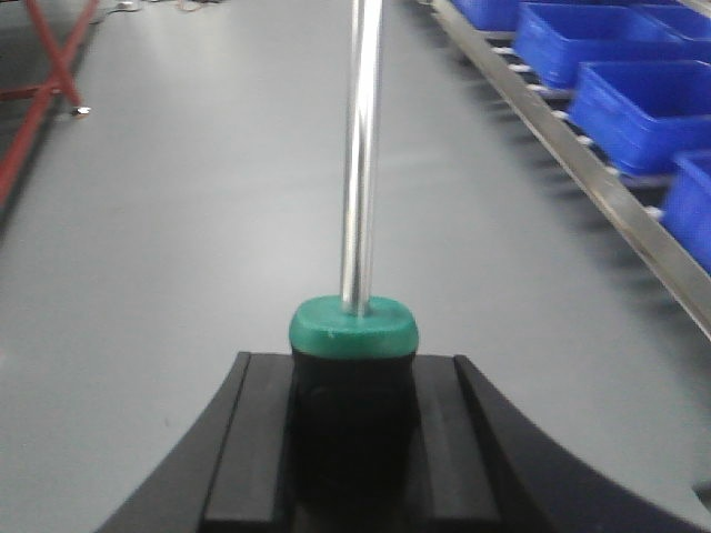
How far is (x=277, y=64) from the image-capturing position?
2691 millimetres

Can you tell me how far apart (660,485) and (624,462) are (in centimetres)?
7.9

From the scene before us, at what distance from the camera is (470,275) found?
1.66m

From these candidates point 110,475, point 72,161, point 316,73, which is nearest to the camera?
point 110,475

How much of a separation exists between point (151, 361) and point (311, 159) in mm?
983

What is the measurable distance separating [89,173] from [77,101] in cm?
56.9

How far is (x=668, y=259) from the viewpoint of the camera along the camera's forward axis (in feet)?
3.99

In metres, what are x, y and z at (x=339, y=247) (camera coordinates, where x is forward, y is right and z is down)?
(1.756, -0.049, 0.003)

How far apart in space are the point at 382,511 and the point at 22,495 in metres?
1.43

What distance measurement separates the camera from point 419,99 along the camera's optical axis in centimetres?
241.6

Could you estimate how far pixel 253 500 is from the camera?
75mm

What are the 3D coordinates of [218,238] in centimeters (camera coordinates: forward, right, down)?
(180.2, -44.6, -2.6)

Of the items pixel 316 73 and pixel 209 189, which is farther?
pixel 316 73

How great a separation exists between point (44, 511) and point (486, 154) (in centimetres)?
174.5

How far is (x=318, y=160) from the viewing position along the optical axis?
6.906 ft

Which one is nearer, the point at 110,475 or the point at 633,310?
the point at 110,475

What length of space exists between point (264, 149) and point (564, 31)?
117.1 cm

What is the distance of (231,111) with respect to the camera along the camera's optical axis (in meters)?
2.38

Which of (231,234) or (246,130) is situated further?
(246,130)

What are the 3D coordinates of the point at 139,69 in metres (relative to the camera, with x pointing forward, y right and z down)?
(2.711, -1.050, -0.864)

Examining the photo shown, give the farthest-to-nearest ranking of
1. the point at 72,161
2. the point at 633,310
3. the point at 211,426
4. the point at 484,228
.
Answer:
the point at 72,161
the point at 484,228
the point at 633,310
the point at 211,426

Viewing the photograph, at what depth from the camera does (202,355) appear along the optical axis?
147.4 centimetres

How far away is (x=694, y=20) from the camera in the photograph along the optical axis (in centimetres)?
185.9
